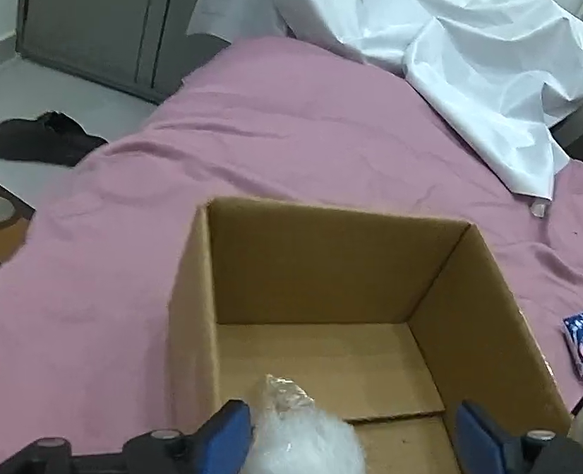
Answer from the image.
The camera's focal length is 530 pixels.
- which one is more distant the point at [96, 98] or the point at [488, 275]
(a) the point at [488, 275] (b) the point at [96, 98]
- b
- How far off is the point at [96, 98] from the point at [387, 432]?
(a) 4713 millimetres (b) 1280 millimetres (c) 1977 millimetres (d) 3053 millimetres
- b
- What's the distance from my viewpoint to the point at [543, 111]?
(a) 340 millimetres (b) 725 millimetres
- b
